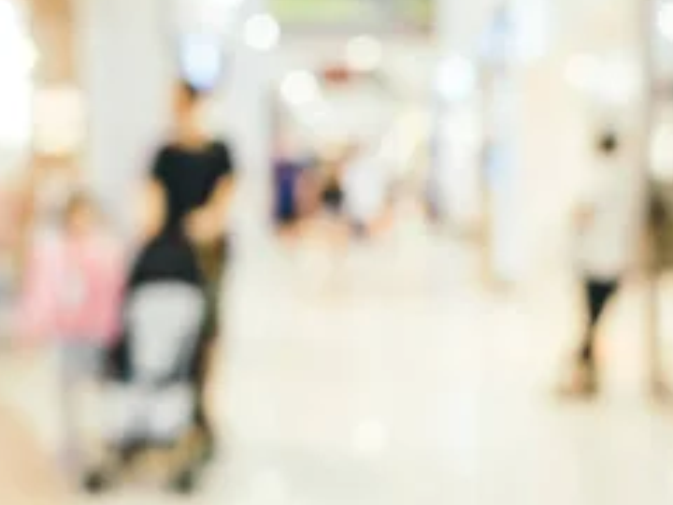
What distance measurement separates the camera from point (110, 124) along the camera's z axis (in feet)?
38.2

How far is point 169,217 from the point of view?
6068 mm

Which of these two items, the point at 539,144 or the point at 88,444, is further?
the point at 539,144

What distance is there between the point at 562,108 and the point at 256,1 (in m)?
10.0

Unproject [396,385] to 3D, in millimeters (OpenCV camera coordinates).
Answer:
(328, 724, 9054)

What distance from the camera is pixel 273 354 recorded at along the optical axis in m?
10.7

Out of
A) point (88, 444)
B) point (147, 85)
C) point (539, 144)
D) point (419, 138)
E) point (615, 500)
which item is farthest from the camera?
point (419, 138)

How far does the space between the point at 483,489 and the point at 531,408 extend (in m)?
2.15

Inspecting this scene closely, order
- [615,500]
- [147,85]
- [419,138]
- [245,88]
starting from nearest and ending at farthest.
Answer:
[615,500] < [147,85] < [245,88] < [419,138]

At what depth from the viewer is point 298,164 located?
34.8m

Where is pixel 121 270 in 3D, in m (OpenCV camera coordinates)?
(-0.84, 0.07, 6.44)

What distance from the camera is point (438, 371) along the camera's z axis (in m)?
9.67

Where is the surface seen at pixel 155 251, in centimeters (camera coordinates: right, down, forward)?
(-66, -1, 602)

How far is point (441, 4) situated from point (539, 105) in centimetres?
1224

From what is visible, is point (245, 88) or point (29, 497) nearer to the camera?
point (29, 497)

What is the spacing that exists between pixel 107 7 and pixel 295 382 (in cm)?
365

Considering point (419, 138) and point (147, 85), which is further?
point (419, 138)

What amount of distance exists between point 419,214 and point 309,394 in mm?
32029

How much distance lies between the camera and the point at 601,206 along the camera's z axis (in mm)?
8197

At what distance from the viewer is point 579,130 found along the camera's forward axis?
1626 cm

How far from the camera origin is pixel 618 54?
1389cm

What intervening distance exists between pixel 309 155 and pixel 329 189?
19.1m

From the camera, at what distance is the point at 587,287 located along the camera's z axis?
27.2 ft
